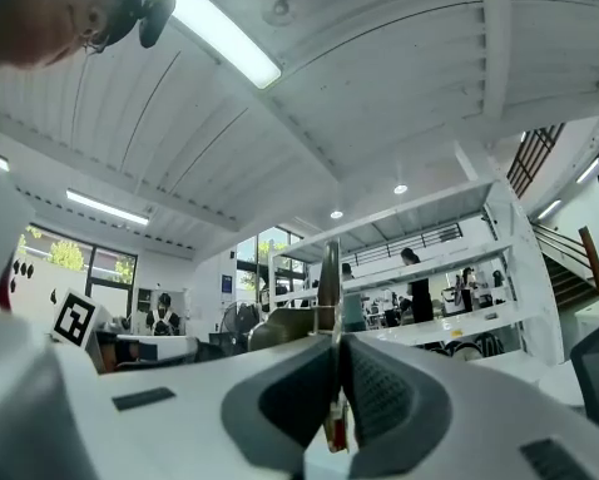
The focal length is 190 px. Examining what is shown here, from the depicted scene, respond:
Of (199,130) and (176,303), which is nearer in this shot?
(199,130)

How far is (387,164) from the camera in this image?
1.890 meters

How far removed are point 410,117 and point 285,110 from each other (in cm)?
125.3

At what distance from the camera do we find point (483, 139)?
3.908ft

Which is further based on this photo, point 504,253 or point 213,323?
point 213,323

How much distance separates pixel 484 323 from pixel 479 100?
2154 millimetres

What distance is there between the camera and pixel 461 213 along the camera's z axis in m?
1.240

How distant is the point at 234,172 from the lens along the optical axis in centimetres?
228.6

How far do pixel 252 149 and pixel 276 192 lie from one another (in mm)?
811

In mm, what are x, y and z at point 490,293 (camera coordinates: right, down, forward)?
(4428, 1329, 2936)

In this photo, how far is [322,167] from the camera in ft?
6.458

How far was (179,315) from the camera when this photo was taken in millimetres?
3458

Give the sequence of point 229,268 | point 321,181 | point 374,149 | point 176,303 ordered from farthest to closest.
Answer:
point 229,268, point 176,303, point 321,181, point 374,149

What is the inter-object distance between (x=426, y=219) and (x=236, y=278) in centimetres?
505.9

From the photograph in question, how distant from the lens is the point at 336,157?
208.7 centimetres

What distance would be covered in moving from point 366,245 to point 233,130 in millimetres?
1768

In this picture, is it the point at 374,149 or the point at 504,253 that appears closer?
the point at 504,253

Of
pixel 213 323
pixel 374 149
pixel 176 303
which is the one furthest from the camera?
pixel 213 323

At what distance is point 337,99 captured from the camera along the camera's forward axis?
4.725 ft

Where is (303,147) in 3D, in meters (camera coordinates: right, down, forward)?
(0.018, -0.887, 1.712)

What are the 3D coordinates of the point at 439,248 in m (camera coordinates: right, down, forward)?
(5.040, 0.329, 5.645)

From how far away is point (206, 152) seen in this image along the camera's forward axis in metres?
1.957

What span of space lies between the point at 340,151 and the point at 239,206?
1.760 meters
